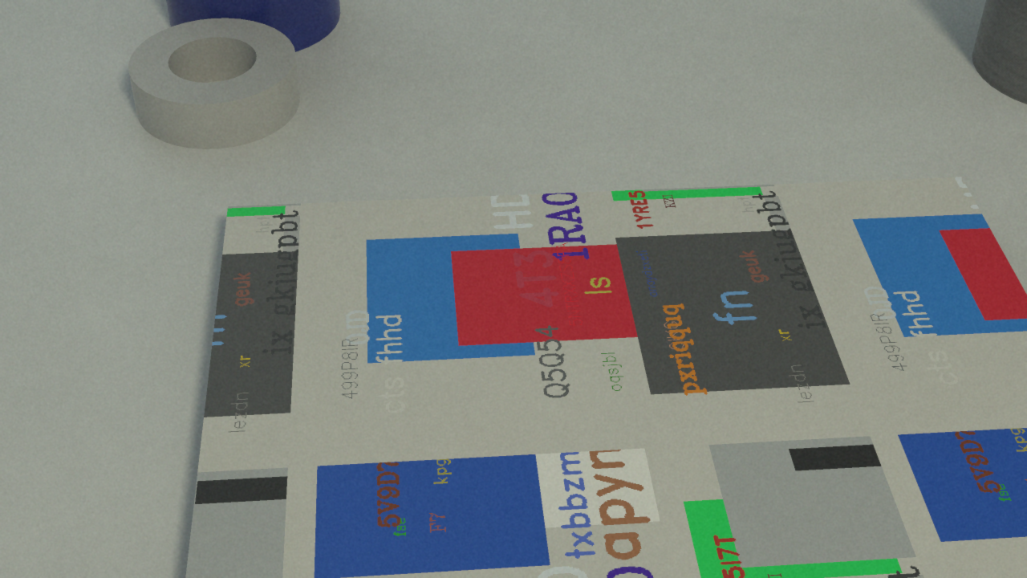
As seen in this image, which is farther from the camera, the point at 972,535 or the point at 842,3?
the point at 842,3

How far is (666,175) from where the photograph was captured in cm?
50.0

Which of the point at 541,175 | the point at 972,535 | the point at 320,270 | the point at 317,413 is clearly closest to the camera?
the point at 972,535

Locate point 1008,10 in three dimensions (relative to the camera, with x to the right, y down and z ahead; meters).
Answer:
(0.185, -0.104, 0.529)

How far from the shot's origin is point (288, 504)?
36.1 cm

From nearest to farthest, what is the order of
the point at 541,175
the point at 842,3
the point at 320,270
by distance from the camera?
the point at 320,270
the point at 541,175
the point at 842,3

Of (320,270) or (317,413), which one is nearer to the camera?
(317,413)

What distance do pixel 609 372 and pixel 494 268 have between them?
0.056 metres

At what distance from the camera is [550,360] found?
403 millimetres

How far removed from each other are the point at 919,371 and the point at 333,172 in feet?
0.699

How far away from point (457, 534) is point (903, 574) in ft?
0.361

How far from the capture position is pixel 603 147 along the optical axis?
51.3 centimetres

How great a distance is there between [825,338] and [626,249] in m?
0.069

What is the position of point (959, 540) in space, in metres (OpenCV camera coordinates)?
(0.112, 0.063, 0.355)

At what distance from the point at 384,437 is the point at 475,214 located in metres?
0.101

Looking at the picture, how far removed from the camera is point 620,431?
1.254 feet

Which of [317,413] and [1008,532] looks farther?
[317,413]

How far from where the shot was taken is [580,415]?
387 millimetres

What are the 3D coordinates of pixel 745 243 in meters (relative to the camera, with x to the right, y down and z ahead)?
(0.073, -0.014, 0.445)

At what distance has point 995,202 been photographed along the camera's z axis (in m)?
0.490

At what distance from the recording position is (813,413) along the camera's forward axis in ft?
1.274

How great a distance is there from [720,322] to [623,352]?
32mm

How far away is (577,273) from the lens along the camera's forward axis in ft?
1.421
